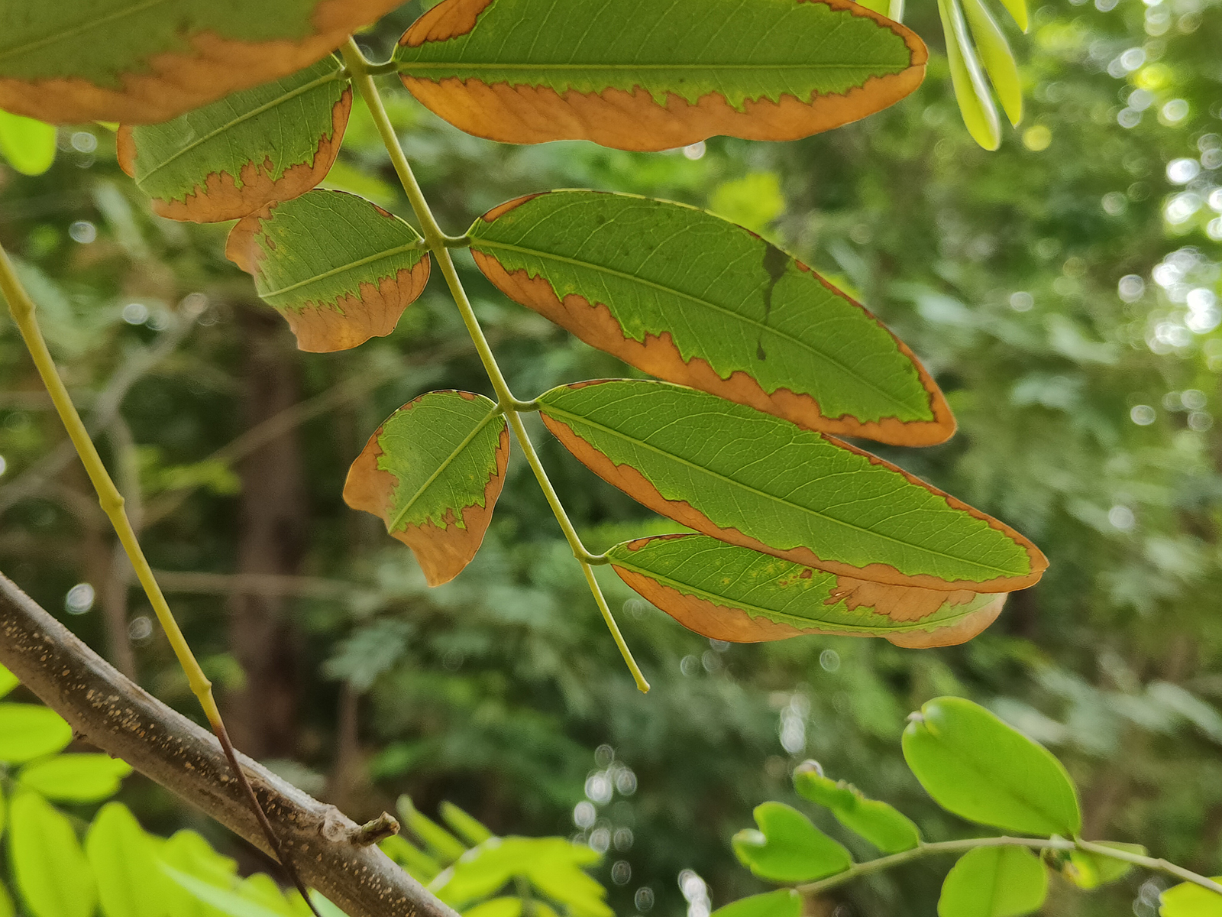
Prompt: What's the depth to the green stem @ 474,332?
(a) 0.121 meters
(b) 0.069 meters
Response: a

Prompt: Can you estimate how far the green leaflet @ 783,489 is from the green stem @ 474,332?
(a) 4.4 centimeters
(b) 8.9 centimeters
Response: a

